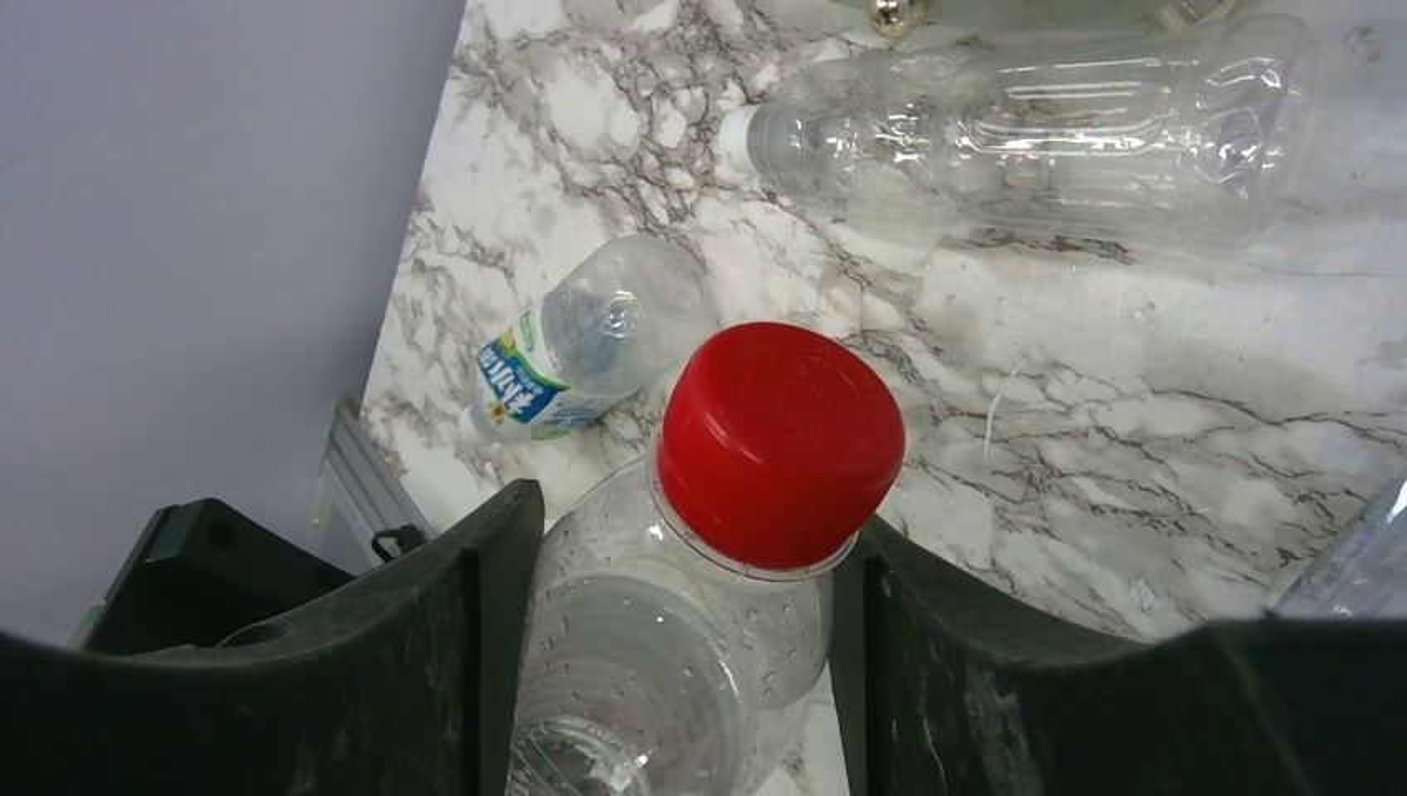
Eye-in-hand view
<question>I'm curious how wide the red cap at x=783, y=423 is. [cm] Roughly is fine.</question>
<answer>3</answer>
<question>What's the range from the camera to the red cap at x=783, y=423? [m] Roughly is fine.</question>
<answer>0.10</answer>
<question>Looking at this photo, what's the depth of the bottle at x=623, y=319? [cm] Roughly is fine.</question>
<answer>35</answer>
